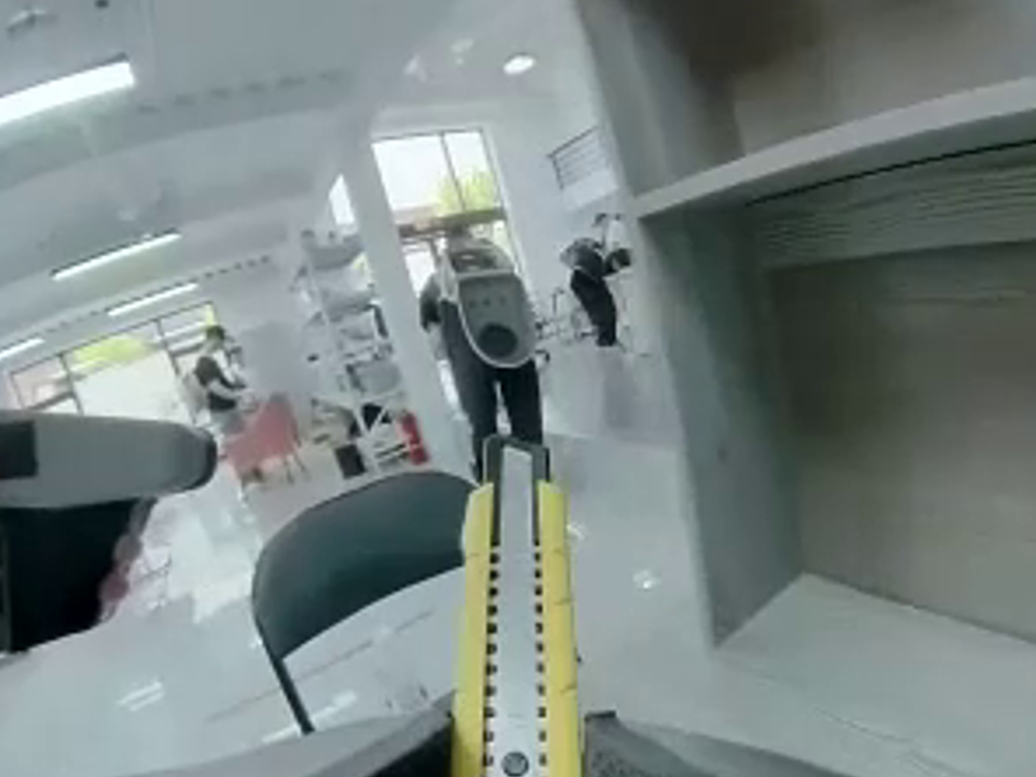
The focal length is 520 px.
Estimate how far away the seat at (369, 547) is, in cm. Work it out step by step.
Physical size ≈ 40.6 cm
Edges: (270, 657), (437, 473)
Size in pixels = √((437 − 270)² + (657 − 473)²) = 248 px
Distance from the camera = focal length × physical size ÷ size in pixels = 520 × 40.6 ÷ 248 = 85.1 cm
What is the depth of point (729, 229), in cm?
35.6
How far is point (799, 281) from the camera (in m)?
0.364
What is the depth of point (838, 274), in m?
0.336
